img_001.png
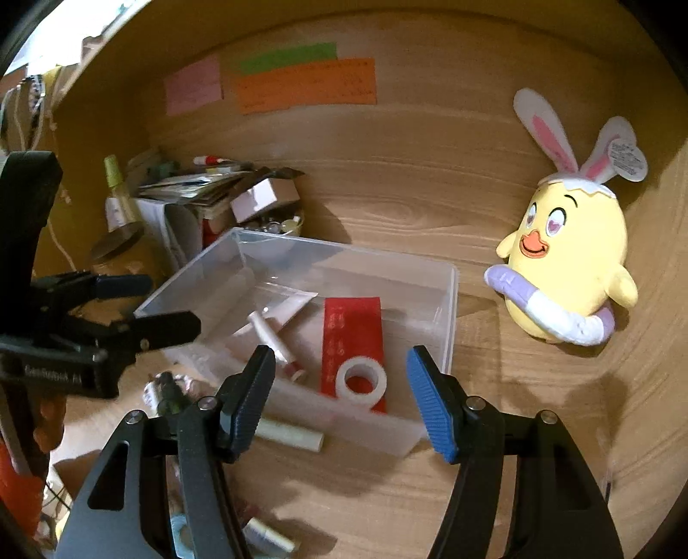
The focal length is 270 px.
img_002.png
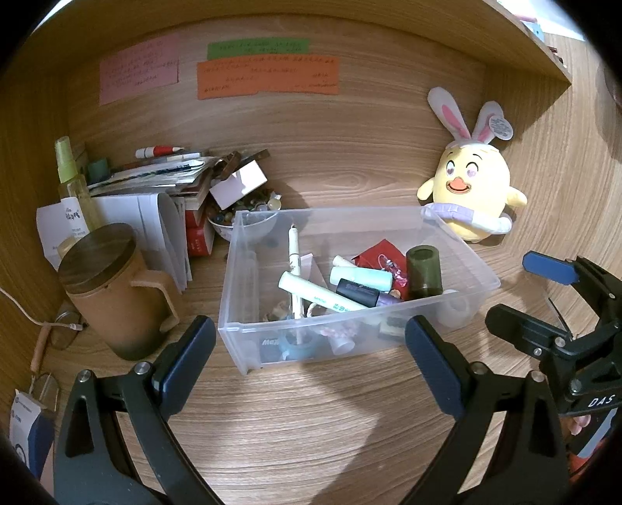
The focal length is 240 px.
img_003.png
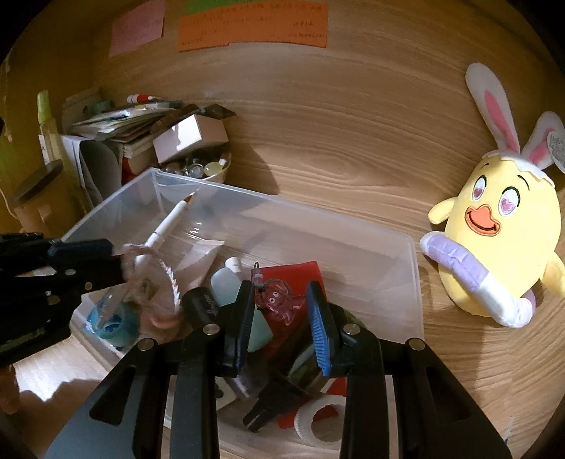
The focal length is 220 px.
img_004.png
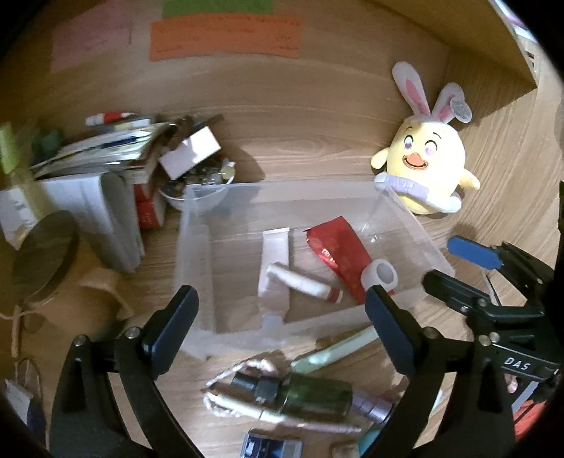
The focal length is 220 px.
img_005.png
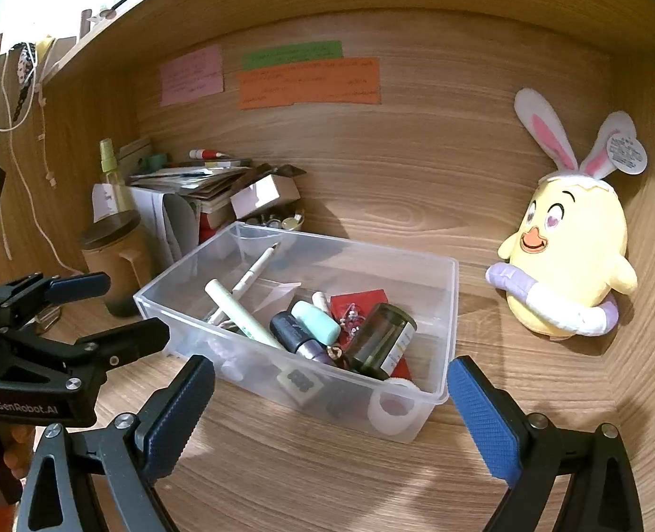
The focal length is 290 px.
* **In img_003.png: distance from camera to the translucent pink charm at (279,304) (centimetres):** 14.6
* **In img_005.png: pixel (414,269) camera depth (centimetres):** 28.2
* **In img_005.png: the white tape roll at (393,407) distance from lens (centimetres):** 15.8
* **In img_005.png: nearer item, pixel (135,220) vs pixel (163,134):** pixel (135,220)
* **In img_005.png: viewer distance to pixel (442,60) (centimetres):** 26.9
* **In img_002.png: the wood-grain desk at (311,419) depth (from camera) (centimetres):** 16.1
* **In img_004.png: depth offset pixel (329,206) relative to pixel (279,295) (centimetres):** 7.5
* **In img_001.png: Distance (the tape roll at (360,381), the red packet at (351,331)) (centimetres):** 5.0
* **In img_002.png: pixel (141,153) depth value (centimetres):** 27.7
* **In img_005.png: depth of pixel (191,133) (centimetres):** 43.1
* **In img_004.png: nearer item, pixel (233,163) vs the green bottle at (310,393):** green bottle at (310,393)
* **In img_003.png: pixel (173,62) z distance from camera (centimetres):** 21.6
